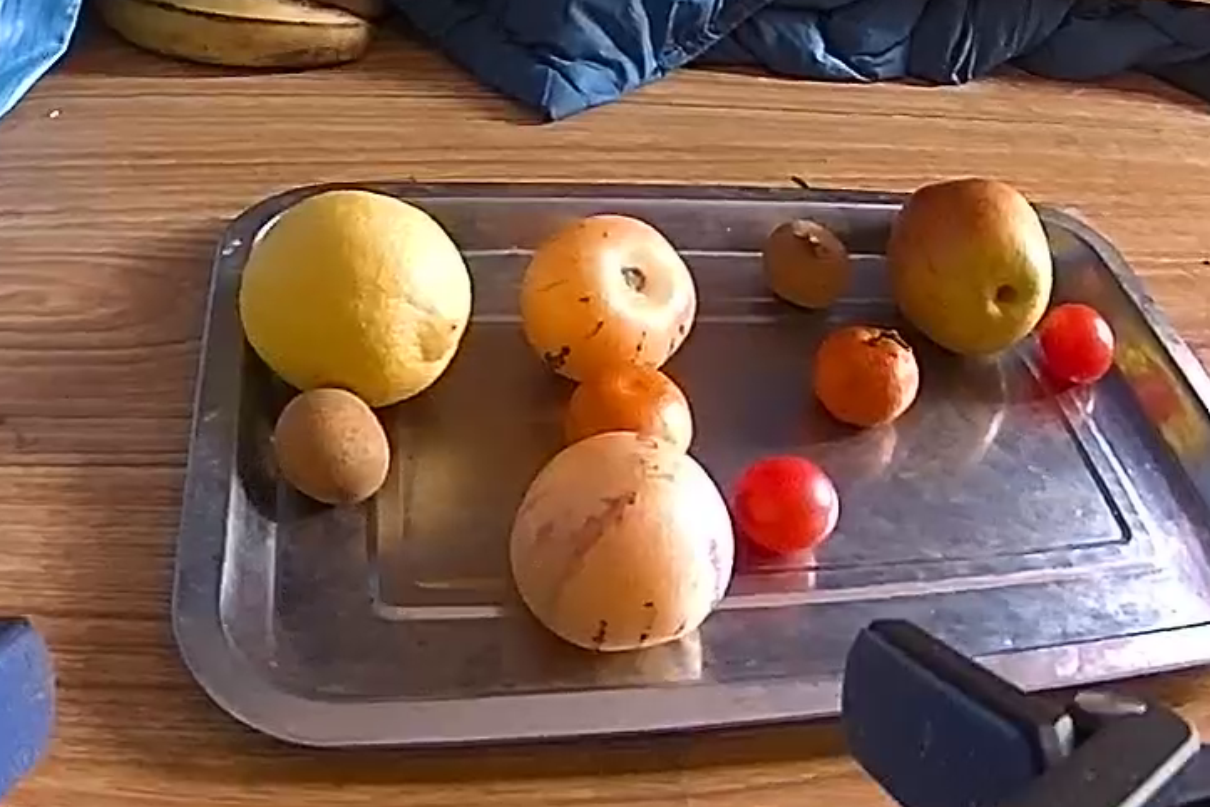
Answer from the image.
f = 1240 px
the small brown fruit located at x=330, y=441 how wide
2.8 centimeters
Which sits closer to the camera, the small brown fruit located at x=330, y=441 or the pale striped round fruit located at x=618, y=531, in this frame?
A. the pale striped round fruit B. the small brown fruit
A.
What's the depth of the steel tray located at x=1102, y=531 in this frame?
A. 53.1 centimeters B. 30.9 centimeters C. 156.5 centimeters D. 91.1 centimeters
B.
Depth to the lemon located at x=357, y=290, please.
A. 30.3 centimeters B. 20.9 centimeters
A.
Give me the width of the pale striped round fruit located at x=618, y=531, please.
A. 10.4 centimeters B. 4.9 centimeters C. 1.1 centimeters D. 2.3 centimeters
B.
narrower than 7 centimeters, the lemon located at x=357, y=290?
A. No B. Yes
B.
